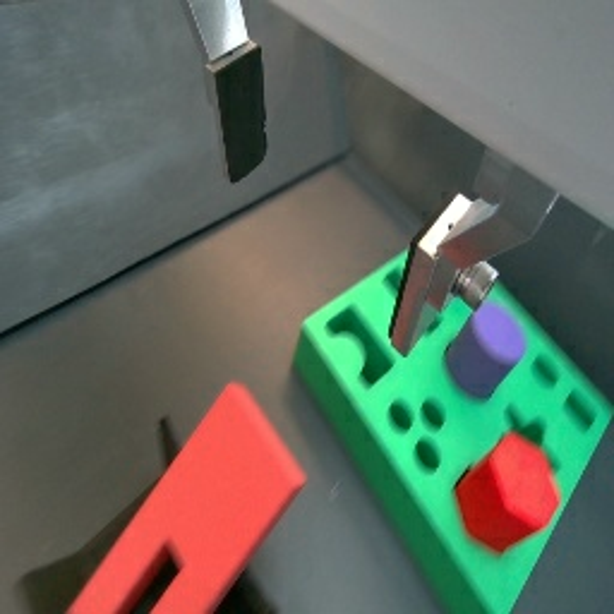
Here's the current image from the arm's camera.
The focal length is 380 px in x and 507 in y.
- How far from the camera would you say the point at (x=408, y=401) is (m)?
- ~0.331 meters
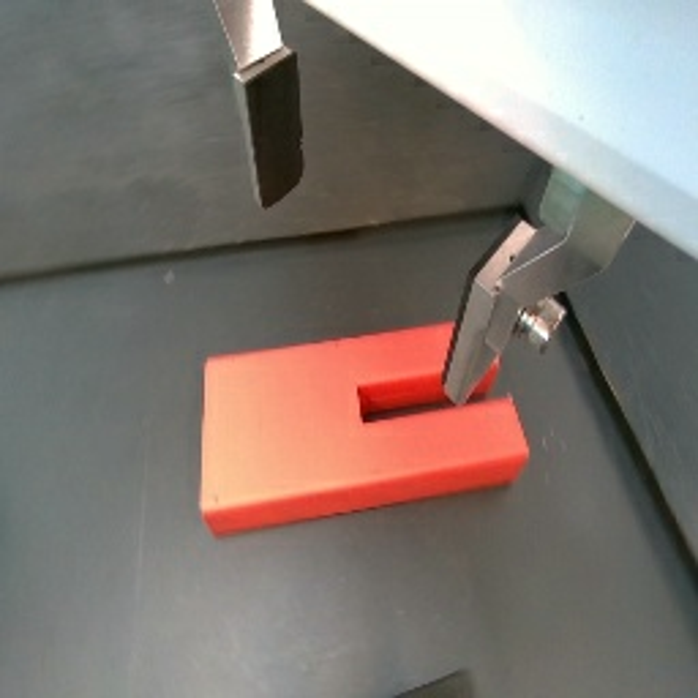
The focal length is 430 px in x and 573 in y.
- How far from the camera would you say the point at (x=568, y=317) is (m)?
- ~0.262 meters
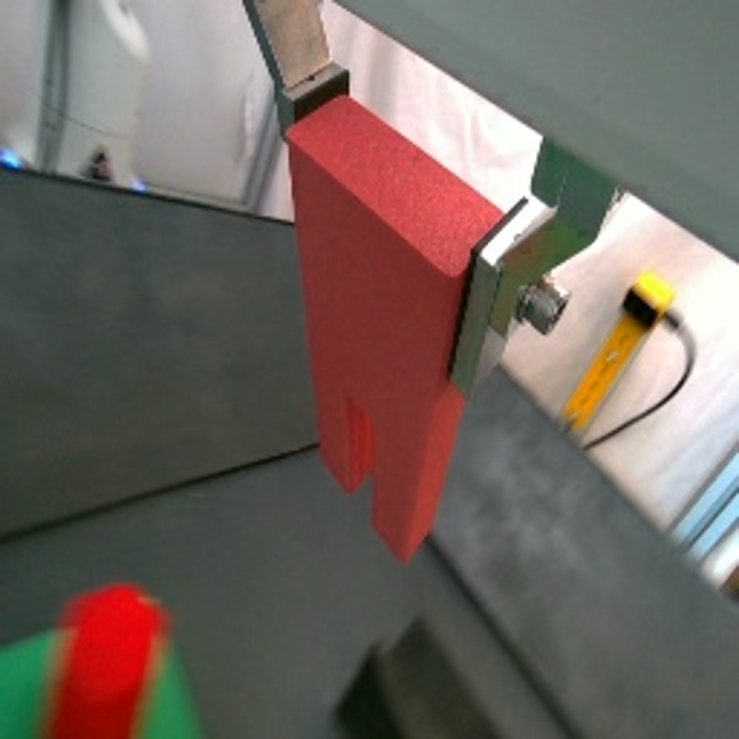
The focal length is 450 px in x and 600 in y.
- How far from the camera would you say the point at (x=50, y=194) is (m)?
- ~0.362 meters
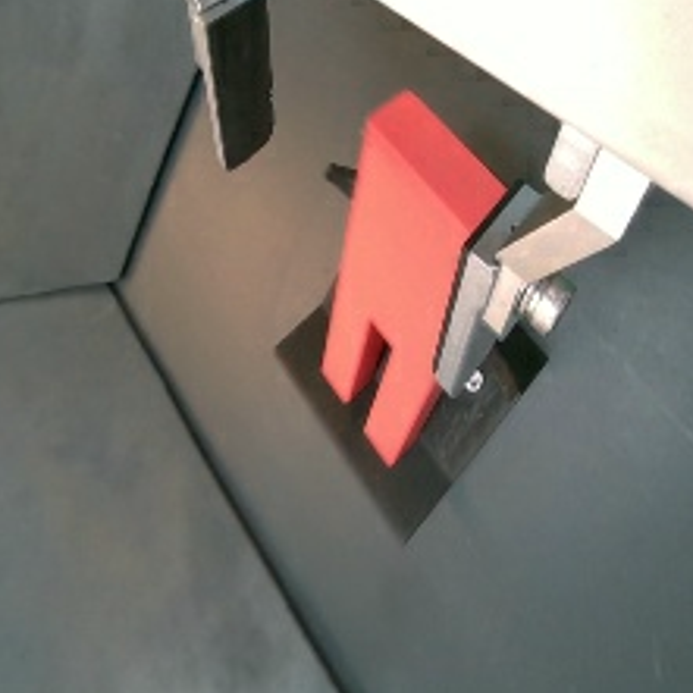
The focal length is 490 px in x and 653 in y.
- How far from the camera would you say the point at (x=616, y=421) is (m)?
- ~0.257 meters
